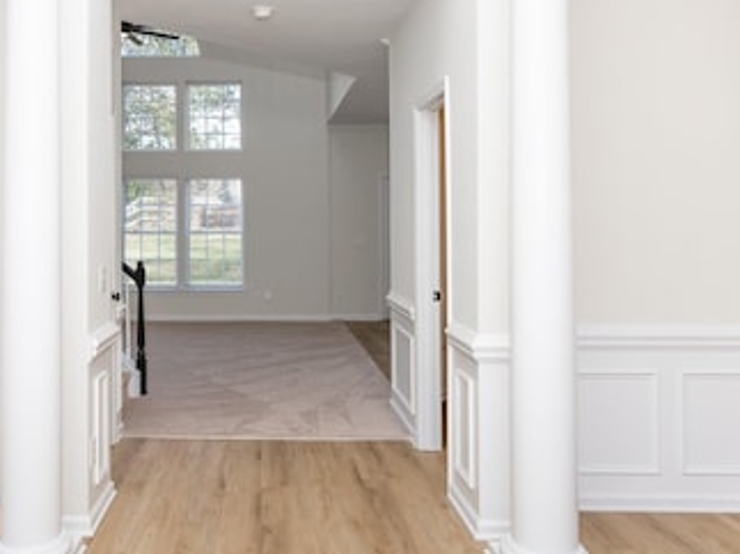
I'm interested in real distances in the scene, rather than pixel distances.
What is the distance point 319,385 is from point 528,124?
12.6ft

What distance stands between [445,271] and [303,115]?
645cm

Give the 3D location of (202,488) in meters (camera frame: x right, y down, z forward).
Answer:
(-0.87, 1.08, 3.75)

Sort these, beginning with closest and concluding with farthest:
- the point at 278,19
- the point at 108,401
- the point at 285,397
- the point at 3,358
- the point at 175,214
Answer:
the point at 3,358 < the point at 108,401 < the point at 278,19 < the point at 285,397 < the point at 175,214

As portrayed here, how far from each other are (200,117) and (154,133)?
27.3 inches

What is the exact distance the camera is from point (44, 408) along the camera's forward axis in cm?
270

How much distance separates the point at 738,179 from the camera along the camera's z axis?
3.81m

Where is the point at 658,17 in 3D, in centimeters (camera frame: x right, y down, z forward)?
(135, -125, 370)

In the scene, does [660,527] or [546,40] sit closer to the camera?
[546,40]

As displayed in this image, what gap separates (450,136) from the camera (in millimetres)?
3673

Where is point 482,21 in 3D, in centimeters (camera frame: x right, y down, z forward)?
(47, -111, 321)

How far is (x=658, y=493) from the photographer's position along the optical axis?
3841 millimetres

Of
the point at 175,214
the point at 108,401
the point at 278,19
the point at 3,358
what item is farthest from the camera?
the point at 175,214

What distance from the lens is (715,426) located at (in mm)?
3876

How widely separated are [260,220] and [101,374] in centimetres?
695

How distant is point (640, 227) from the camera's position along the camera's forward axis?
148 inches

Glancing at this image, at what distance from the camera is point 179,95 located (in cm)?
991

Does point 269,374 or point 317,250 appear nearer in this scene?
point 269,374

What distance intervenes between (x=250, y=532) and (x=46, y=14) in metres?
2.35

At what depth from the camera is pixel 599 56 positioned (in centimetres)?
368

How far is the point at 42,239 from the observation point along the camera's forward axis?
2656 mm

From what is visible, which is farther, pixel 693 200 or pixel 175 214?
pixel 175 214

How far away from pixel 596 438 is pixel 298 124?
7.28m
